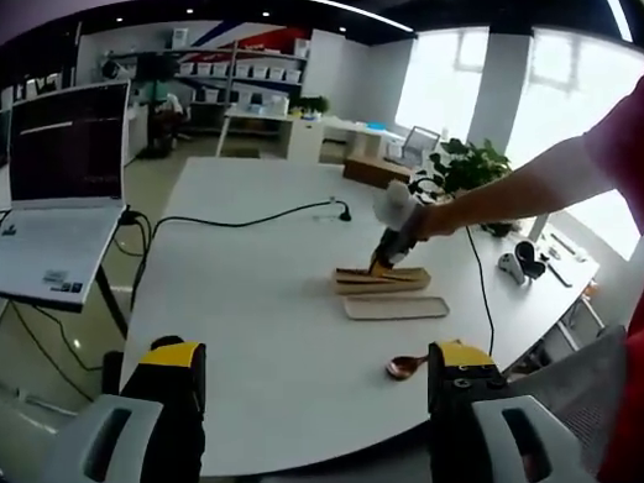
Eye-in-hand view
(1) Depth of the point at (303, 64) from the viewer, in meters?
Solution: 4.803 meters
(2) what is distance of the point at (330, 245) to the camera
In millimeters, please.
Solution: 660 millimeters
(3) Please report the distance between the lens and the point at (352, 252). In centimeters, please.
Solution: 65.2 centimeters
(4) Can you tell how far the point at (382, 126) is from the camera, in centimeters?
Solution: 396.3 centimeters
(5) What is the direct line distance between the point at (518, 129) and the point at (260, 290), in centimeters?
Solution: 317.8 centimeters
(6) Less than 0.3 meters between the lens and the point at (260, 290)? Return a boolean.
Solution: False
